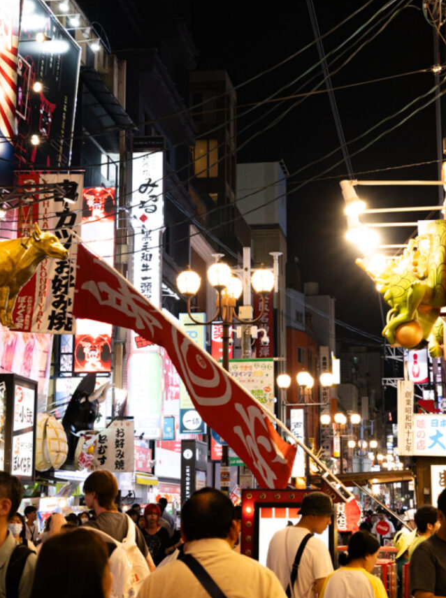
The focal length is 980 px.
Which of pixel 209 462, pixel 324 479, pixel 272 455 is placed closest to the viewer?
pixel 272 455

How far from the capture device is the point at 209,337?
40.8m

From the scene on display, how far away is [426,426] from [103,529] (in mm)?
7853

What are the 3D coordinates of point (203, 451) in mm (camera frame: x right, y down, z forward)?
(-1087, 8386, 54243)

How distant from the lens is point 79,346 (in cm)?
3120

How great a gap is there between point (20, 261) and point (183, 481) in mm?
27446

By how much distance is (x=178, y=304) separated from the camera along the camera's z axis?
51.8m

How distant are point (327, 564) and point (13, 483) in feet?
14.8

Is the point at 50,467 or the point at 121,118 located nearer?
the point at 50,467

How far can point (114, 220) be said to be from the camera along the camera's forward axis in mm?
30729

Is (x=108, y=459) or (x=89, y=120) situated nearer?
(x=108, y=459)

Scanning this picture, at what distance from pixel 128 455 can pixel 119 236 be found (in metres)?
9.99

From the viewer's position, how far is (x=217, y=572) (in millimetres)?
4696

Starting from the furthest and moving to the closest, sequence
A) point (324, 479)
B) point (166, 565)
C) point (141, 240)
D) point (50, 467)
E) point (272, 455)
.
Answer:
point (141, 240) > point (50, 467) > point (324, 479) > point (272, 455) > point (166, 565)

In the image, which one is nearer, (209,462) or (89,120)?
(89,120)

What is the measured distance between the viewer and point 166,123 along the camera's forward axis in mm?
53283

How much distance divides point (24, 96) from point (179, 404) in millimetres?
17269

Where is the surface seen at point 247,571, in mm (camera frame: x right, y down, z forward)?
(116, 1298, 4718)

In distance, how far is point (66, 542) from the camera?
12.1ft

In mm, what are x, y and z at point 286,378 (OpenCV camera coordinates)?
(2305, 2887, 35761)

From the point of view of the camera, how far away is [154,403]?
38969 mm

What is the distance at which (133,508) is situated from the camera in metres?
23.0

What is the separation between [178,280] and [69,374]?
10.9 meters
